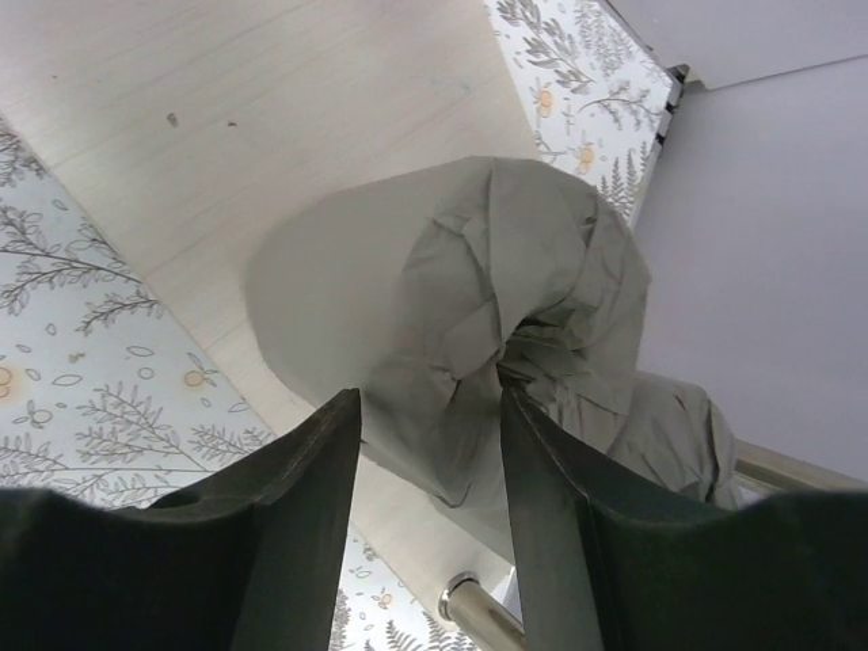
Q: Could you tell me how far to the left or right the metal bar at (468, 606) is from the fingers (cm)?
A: right by 2
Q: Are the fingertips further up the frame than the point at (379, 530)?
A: yes
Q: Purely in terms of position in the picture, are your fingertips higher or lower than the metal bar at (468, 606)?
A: higher
